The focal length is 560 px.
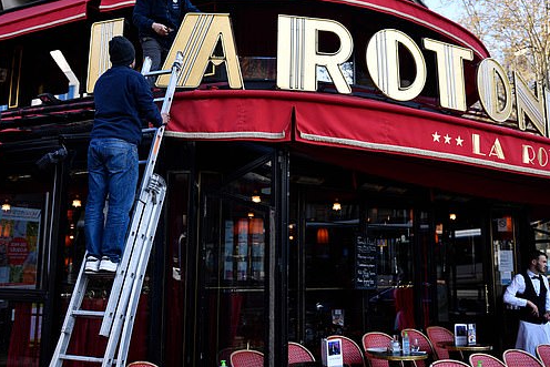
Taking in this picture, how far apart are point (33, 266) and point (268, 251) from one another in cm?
289

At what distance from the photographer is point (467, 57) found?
7.24m

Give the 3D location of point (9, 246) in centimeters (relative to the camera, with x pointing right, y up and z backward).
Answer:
(-316, -75, -677)

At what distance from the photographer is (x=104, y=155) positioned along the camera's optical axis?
14.2 ft

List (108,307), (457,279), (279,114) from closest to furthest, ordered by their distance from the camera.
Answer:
(108,307)
(279,114)
(457,279)

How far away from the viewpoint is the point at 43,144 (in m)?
6.22

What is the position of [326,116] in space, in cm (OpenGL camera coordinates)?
(50, 65, -543)

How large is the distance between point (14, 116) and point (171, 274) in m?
2.61

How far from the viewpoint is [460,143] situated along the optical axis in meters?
6.10

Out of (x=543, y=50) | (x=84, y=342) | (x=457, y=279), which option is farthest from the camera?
(x=543, y=50)

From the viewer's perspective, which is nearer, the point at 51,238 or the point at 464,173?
the point at 51,238

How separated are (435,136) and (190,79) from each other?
105 inches

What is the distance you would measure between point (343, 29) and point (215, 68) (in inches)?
82.2

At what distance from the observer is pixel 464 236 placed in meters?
10.3

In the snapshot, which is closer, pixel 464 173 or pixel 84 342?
pixel 84 342

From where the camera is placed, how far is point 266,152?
19.0 feet

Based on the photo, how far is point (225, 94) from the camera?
5.41 meters

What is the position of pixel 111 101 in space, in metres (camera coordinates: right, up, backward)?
(-1.29, 0.65, -4.45)

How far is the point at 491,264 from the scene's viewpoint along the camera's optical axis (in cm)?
1037

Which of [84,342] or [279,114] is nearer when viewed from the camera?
[279,114]

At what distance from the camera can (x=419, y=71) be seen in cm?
678

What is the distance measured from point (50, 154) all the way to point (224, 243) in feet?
7.88

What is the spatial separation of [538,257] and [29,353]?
22.4 feet
